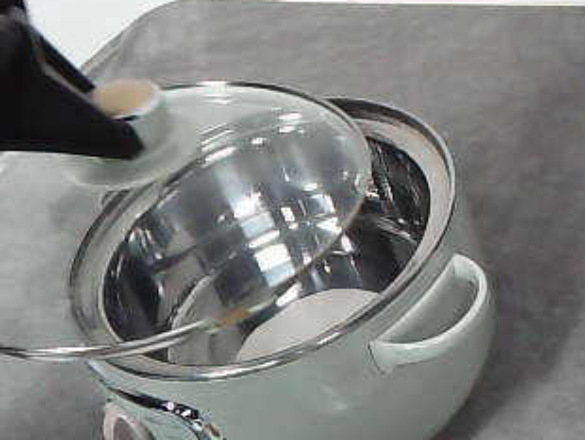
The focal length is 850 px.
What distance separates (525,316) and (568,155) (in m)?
0.170

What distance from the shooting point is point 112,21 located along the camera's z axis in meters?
1.248

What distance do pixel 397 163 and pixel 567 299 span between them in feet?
0.487

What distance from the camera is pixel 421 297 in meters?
0.431

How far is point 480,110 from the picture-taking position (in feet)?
2.454

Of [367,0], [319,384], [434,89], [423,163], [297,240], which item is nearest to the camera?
[319,384]

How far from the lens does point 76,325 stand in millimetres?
487

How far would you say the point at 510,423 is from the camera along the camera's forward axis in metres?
0.497

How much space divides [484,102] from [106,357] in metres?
0.441

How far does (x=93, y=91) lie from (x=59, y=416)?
25.9 cm

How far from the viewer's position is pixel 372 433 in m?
0.446

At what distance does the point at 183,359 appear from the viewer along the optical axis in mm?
552

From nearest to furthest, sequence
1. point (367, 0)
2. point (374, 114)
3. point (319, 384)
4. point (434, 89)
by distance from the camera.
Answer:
1. point (319, 384)
2. point (374, 114)
3. point (434, 89)
4. point (367, 0)

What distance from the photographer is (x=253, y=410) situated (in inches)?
16.81

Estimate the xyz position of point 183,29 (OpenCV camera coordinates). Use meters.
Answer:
(-0.130, -0.229, 1.076)

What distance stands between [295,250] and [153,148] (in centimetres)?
12.9

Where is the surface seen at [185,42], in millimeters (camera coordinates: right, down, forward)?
(-125, -208, 1045)

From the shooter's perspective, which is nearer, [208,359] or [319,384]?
[319,384]

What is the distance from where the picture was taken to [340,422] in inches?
17.17

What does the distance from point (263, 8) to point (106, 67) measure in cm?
20.0

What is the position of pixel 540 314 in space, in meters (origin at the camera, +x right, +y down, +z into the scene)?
(0.164, 0.062, 0.554)

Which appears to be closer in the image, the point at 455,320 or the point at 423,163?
the point at 455,320

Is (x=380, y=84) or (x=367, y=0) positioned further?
(x=367, y=0)
